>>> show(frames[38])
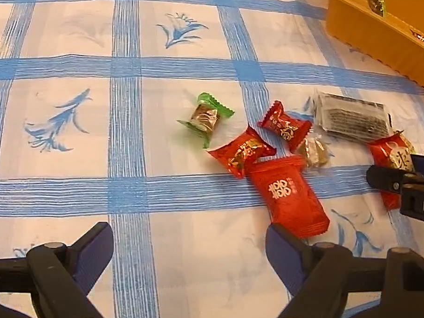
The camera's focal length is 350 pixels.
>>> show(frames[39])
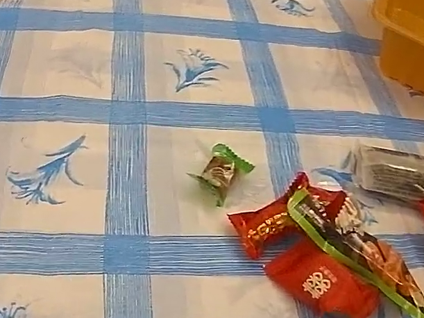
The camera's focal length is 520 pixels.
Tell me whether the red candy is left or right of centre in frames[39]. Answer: Right.
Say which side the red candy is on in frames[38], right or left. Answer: Right.
